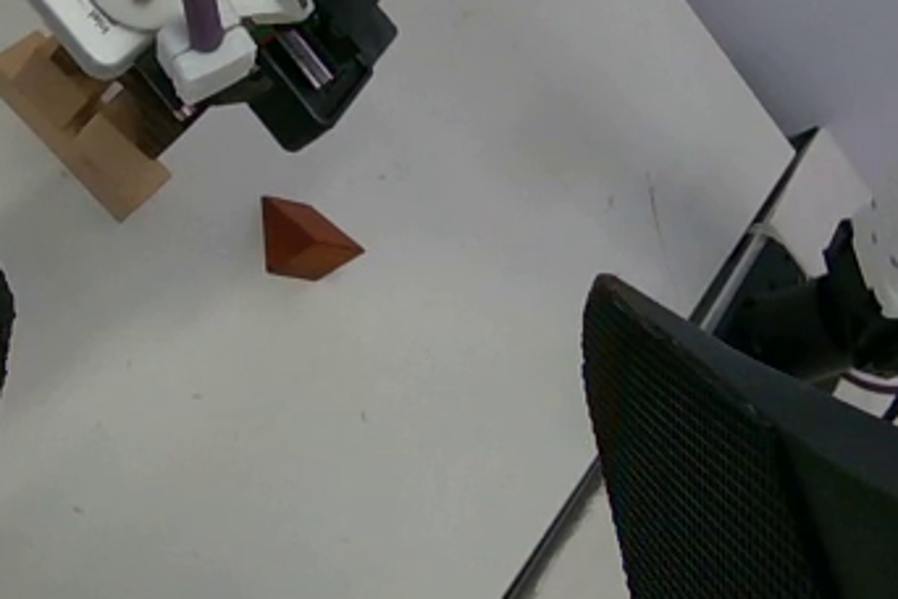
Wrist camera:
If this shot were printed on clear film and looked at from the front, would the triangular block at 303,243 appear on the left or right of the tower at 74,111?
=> right
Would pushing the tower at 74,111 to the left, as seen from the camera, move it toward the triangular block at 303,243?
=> no
